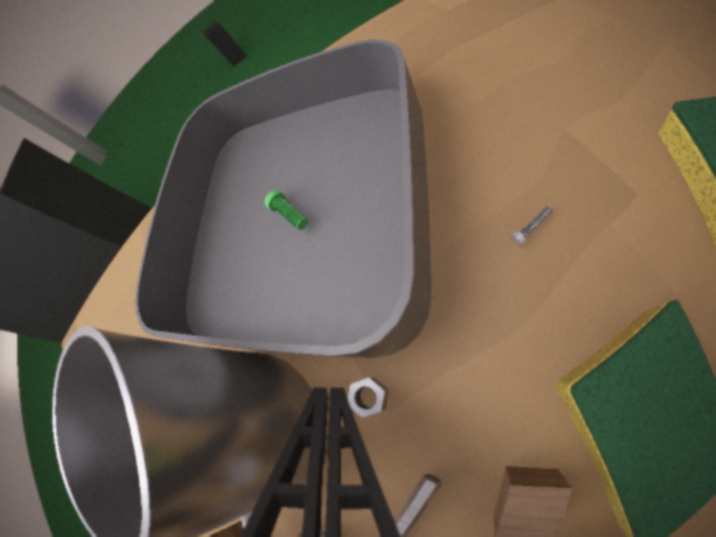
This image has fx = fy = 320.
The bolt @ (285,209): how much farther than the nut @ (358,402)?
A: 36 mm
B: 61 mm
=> A
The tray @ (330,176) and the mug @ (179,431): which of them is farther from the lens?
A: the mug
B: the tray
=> B
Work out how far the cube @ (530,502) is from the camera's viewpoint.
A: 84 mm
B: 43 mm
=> A
